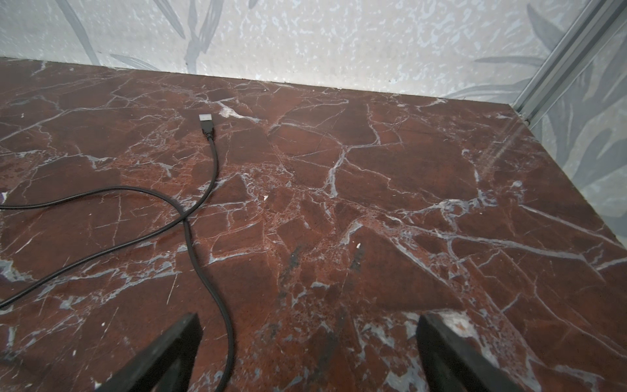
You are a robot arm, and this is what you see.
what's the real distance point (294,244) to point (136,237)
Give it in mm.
143 millimeters
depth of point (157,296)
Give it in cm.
16.9 centimeters
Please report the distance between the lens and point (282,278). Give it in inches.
7.1 inches
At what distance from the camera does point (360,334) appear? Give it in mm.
157 millimeters
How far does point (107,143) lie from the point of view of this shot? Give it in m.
0.277 meters
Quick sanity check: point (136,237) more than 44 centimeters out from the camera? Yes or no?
no
